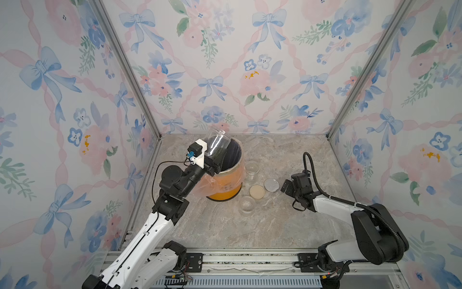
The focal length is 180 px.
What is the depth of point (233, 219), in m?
0.879
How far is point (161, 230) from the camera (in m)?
0.477
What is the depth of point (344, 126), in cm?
111.9
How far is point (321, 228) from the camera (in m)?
0.854
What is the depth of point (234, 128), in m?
1.236
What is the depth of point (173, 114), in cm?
114.4
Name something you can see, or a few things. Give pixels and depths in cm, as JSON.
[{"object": "grey metal jar lid", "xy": [271, 185], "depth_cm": 99.0}, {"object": "beige jar lid", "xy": [257, 192], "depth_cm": 95.4}, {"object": "glass jar with tea leaves", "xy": [252, 168], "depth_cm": 94.2}]
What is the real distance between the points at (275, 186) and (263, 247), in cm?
31.4
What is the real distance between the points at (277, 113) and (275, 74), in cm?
26.4
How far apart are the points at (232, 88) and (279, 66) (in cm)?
27.1
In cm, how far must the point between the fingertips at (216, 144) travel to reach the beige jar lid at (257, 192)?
43.5
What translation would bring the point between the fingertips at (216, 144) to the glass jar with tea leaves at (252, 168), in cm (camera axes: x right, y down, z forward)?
15.7, 10.8, 30.5
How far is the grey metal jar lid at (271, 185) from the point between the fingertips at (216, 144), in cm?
48.9
